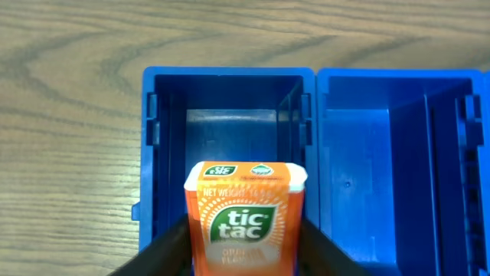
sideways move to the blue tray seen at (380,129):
5in right.
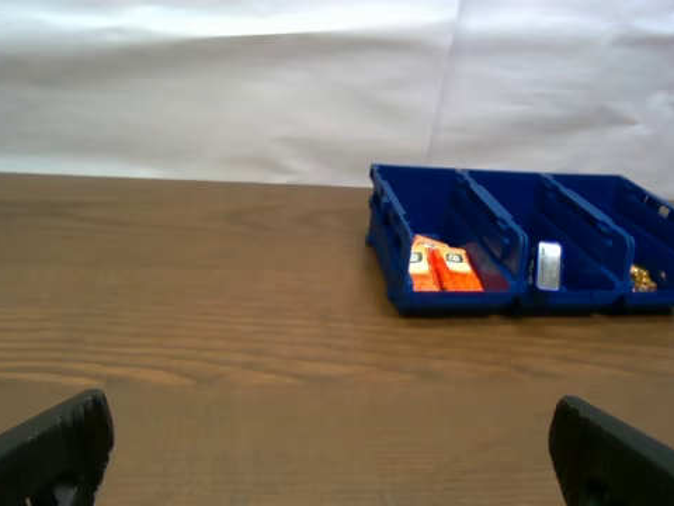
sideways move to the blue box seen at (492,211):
5in right.
